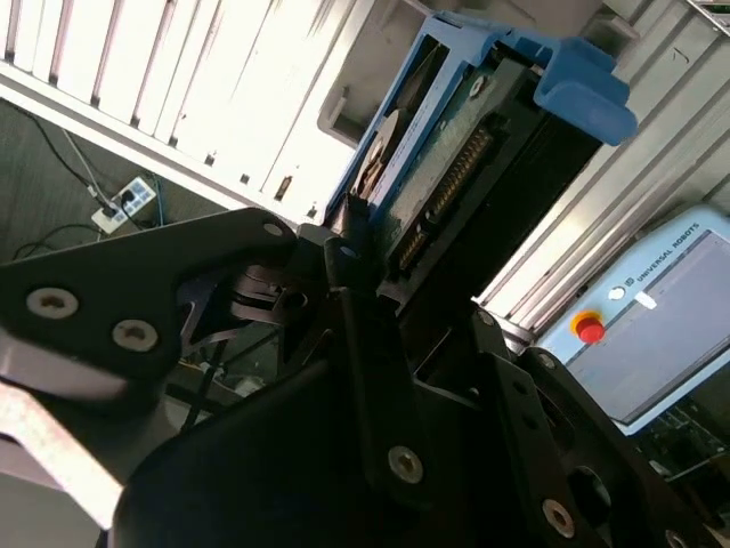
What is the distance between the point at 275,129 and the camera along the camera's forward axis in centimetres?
45.7

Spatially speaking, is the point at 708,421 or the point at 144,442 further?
the point at 708,421

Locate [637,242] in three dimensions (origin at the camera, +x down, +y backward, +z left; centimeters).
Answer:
(-3.2, -48.5, -29.6)

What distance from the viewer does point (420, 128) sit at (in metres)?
0.143

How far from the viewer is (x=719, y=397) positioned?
71.26 inches

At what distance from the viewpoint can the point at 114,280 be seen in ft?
0.248

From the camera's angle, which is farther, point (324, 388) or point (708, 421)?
point (708, 421)

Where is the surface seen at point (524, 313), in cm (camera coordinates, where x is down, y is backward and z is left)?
(5.2, -57.3, -20.4)

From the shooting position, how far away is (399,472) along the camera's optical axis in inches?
2.49

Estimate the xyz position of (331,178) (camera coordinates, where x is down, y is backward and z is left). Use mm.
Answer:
(-99, -483, 34)

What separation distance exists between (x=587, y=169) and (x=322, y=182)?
0.920 feet

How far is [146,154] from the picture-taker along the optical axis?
471 mm

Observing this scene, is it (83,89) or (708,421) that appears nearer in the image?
(83,89)

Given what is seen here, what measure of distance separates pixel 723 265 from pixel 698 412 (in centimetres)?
167.1

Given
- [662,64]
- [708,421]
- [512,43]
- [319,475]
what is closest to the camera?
[319,475]

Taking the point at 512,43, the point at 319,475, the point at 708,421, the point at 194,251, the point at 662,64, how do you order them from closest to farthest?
the point at 319,475 → the point at 194,251 → the point at 512,43 → the point at 662,64 → the point at 708,421

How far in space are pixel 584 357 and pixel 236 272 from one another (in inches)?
22.16

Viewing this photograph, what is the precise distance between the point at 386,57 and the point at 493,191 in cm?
35.3

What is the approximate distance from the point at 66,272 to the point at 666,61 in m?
0.514

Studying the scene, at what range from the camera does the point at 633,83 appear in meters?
0.426

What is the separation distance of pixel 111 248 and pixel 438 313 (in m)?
0.079

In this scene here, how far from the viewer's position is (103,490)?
0.197ft

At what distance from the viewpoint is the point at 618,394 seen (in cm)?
59.8
